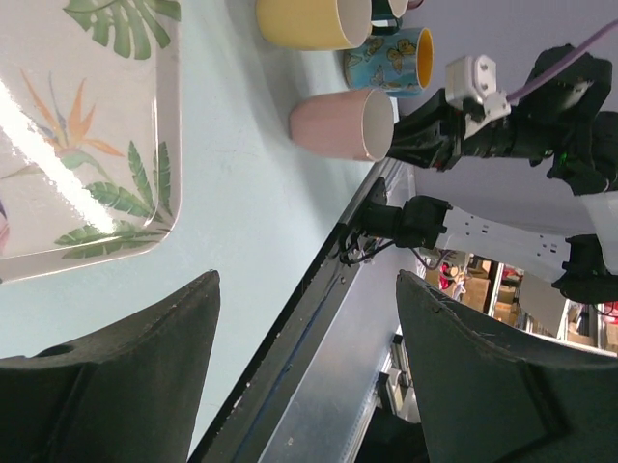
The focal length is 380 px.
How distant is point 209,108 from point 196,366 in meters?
0.297

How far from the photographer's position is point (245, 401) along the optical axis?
1.570ft

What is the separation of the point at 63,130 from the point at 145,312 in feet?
0.691

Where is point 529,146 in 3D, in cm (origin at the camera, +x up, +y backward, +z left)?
(9.8, -41.6, -24.2)

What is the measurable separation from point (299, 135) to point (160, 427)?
0.419m

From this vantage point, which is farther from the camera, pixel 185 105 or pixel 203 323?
pixel 185 105

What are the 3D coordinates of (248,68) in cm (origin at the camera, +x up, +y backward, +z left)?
(17.6, -39.9, 6.8)

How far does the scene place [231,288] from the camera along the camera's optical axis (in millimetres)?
427

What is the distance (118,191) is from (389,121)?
0.312 metres

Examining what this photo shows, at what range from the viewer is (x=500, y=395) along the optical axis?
6.7cm

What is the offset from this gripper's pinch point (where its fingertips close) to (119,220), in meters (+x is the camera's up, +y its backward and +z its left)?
(0.028, -0.144, 0.149)

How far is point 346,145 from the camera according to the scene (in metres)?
0.431

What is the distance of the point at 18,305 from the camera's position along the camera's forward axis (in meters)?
0.245

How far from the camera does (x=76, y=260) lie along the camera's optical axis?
10.23 inches

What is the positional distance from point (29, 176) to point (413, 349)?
0.251 meters

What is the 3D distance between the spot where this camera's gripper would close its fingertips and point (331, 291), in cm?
50.8

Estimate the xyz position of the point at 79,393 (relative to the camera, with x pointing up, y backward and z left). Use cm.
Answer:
(-2.6, -6.0, 3.8)

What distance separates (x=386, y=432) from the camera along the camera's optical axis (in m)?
0.954

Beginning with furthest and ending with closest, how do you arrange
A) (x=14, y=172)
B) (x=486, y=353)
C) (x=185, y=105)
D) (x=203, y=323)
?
(x=185, y=105)
(x=14, y=172)
(x=203, y=323)
(x=486, y=353)

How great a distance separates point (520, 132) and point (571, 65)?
79mm

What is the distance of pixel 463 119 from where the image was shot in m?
0.392

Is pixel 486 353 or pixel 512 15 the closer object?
pixel 486 353

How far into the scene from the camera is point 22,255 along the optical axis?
0.239 meters

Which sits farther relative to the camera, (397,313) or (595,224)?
(397,313)

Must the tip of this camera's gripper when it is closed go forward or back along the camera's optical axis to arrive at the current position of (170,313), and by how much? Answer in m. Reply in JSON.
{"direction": "back", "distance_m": 0.049}

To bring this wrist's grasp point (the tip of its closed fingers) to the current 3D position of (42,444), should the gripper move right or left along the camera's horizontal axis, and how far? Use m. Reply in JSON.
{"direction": "left", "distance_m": 0.039}

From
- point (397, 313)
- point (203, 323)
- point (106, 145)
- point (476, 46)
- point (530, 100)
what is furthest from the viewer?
point (397, 313)
